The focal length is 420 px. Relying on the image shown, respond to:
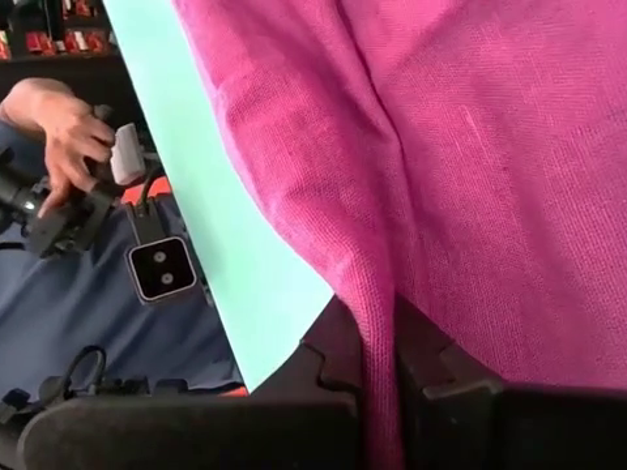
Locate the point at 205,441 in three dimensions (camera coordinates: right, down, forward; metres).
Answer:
(-0.009, 0.017, 0.035)

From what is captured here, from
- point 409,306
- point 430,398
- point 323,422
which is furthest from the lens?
point 409,306

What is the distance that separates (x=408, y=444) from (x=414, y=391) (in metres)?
0.01

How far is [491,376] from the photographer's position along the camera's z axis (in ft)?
0.21

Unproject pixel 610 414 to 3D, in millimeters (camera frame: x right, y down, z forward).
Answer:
(24, 15, 34)

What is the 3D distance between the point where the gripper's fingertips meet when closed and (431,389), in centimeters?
5.0

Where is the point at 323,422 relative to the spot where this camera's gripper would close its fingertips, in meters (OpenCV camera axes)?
(-0.011, -0.004, -0.075)

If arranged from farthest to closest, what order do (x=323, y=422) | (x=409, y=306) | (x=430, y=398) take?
1. (x=409, y=306)
2. (x=430, y=398)
3. (x=323, y=422)

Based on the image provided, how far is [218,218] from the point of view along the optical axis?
0.31m

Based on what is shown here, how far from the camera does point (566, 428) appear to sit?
3.4cm

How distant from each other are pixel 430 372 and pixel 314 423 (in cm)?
3.4

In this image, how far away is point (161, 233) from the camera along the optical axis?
0.36 metres

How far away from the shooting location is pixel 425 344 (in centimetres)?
7.4

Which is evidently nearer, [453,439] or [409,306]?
[453,439]

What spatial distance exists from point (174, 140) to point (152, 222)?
0.08 m

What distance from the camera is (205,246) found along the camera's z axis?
1.116ft

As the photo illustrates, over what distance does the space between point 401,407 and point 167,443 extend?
0.04 meters

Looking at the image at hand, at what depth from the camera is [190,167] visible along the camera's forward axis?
323 mm

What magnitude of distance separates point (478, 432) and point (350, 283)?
0.158ft

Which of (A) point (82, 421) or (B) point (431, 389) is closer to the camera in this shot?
(A) point (82, 421)

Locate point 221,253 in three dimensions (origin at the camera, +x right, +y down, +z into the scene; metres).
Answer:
(-0.069, 0.014, 0.318)

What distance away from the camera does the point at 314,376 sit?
63 millimetres

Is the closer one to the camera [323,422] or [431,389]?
[323,422]

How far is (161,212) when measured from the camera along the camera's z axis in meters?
0.37
